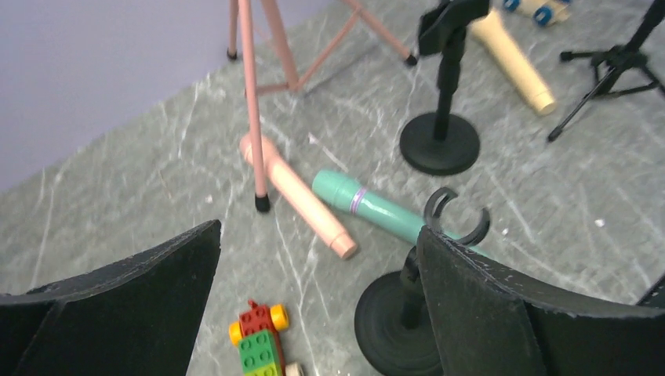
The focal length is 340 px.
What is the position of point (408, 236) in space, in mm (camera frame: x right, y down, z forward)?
(90, 54, 395)

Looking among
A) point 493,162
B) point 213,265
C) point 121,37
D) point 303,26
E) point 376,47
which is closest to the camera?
point 213,265

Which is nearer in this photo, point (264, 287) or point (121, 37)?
point (264, 287)

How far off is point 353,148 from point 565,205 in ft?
0.927

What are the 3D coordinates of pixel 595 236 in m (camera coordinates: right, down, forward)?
(0.303, 0.053, 0.384)

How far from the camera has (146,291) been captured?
90 millimetres

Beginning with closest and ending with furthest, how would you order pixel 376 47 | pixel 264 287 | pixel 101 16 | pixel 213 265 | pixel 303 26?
pixel 213 265
pixel 264 287
pixel 101 16
pixel 376 47
pixel 303 26

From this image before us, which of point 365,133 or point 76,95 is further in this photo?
point 76,95

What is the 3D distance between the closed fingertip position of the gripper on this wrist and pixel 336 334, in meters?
0.263

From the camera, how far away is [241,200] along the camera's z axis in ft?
1.594

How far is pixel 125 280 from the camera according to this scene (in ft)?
0.269

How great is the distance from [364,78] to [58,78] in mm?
487

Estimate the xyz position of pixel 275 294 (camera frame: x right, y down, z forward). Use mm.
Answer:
(-67, 126, 405)

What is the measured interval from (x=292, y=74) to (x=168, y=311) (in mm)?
468

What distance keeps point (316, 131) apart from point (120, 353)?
473mm

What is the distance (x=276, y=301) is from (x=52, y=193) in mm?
440

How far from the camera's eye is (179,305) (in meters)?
0.109

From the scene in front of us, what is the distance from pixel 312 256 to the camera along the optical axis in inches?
16.69

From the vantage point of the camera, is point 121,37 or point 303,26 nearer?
point 121,37

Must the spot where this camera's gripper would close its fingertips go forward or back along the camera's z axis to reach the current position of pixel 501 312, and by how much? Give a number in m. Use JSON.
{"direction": "back", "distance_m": 0.073}

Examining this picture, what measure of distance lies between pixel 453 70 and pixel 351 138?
190 mm

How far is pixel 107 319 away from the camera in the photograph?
0.074 metres

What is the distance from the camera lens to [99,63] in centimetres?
54.0

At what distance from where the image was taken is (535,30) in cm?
58.1

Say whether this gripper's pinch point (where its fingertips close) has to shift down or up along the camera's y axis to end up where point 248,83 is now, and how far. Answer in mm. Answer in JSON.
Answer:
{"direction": "up", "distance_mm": 143}

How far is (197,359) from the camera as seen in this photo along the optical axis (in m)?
0.380

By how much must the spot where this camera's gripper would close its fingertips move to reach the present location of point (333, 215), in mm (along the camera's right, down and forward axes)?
(9, 15, 274)
